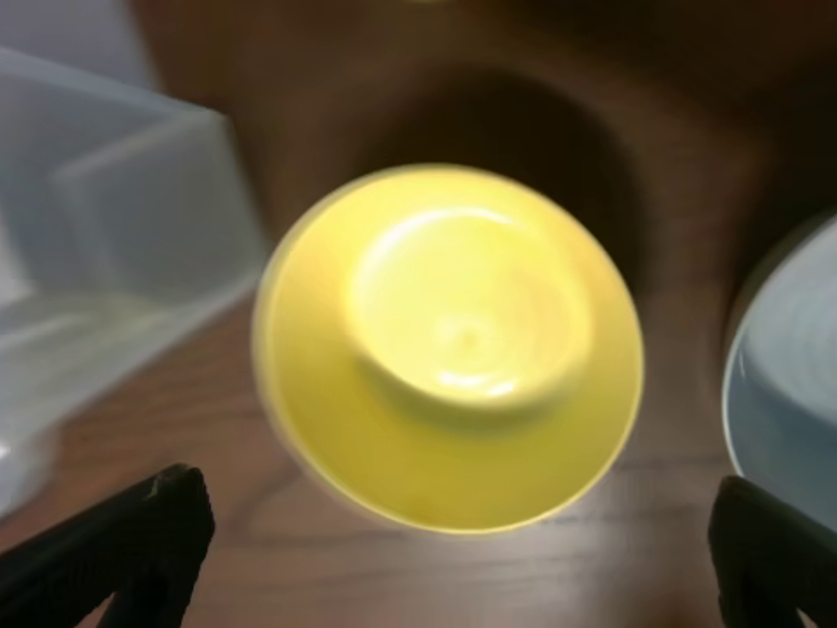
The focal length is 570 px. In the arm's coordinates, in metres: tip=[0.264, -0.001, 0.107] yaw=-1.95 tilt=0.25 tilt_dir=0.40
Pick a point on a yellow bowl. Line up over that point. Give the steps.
Yellow bowl: pixel (447, 351)
Where the gripper would land: (511, 326)
Offset right in the image ≈ -0.024 m
Offset up in the image ≈ -0.012 m
Image right, in the arm's axes = (cos(yaw), sin(yaw)) = (cos(-1.95), sin(-1.95)) = (-0.370, -0.929)
Image up, in the arm's axes = (-sin(yaw), cos(yaw)) = (0.929, -0.370)
Move = offset right × image right + offset up × image up = -0.024 × (-0.370, -0.929) + (-0.012) × (0.929, -0.370) = (-0.002, 0.027) m
Goal = tip + move = (0.264, -0.001) + (-0.002, 0.027) = (0.262, 0.026) m
Distance to move = √((-0.002)² + 0.027²) = 0.027 m
Already lined up (within 0.02 m)? 0.027 ≥ 0.02, so no
